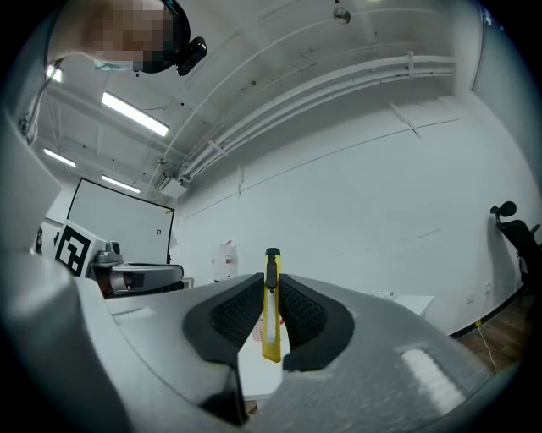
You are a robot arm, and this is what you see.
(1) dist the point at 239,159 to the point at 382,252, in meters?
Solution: 2.393 m.
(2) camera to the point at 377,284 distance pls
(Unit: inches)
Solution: 29.7 in.
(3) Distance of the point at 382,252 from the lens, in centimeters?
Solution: 80.1 cm.
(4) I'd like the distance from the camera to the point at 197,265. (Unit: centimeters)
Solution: 207.7 cm.
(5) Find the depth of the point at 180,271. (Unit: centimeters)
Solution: 16.4 cm.
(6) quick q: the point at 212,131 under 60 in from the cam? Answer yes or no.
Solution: No.
